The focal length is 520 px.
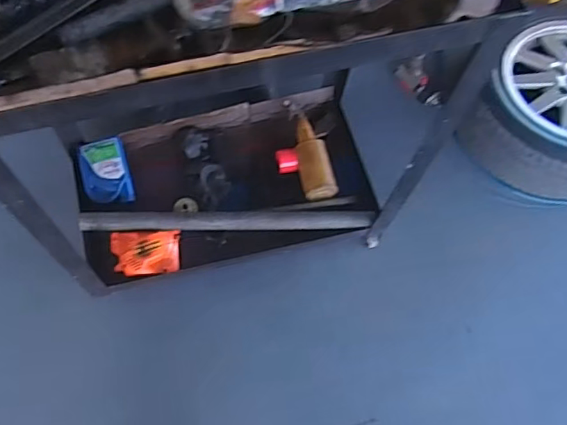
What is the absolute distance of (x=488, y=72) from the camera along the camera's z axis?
1534 millimetres

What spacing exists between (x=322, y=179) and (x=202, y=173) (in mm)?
339

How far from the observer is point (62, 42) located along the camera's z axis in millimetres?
707

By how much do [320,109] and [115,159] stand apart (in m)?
0.630

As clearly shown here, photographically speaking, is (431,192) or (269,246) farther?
(431,192)

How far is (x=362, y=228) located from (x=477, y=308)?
0.799 metres

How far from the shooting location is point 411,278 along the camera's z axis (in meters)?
2.010

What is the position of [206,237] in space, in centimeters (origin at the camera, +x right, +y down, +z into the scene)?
(-21.4, 7.0, 139.6)

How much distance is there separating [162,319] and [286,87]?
2.547 feet

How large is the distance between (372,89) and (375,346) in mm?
1047

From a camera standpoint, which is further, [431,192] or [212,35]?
[431,192]

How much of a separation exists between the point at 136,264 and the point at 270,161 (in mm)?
479

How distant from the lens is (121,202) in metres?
1.422

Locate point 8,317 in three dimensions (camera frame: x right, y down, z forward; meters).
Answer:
(-0.801, 0.305, 1.418)

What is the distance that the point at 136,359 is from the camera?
1.426 metres

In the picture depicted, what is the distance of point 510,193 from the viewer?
62.64 inches

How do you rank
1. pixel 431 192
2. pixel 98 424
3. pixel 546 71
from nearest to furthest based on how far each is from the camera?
pixel 98 424 → pixel 546 71 → pixel 431 192

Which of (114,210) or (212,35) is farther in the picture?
(114,210)

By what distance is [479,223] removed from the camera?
1.731 m

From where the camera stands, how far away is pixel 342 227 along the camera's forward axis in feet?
4.659

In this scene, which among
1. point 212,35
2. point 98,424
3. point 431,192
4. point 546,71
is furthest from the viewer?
point 431,192

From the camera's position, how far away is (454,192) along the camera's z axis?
5.557ft

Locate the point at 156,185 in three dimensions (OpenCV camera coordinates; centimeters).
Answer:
(-36.6, -7.7, 145.6)
